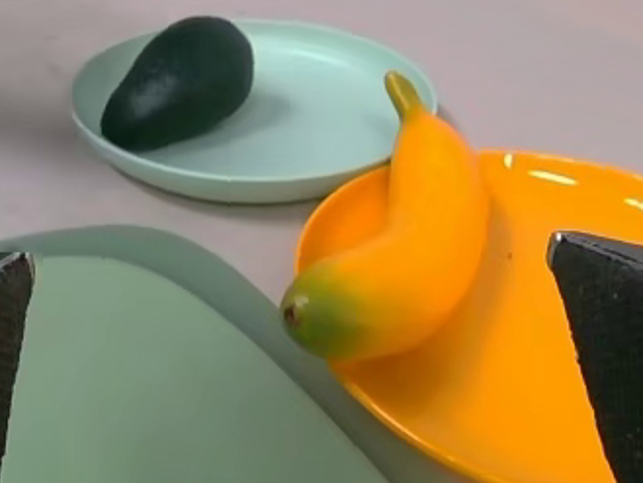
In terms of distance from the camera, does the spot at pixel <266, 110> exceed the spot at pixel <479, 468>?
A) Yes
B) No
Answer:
A
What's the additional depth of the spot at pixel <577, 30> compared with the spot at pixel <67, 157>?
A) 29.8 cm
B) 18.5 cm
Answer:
B
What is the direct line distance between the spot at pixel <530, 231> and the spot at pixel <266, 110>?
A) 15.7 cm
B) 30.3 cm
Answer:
A
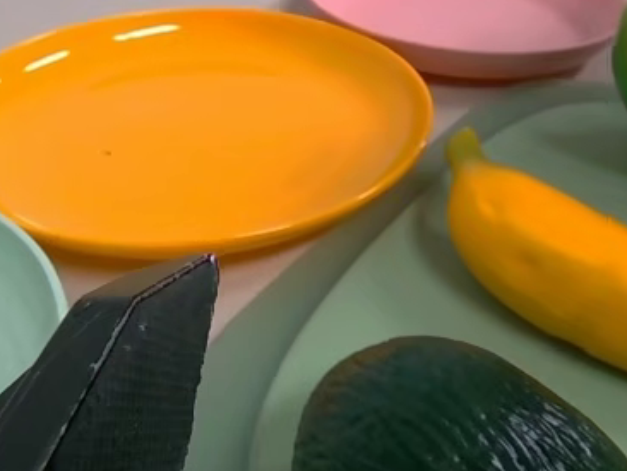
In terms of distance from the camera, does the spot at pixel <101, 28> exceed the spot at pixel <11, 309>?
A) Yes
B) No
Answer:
A
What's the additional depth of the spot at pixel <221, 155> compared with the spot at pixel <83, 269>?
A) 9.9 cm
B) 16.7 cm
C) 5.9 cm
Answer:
C
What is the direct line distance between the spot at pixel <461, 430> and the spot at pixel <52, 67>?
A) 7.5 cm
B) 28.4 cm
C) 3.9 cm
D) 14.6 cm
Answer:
B
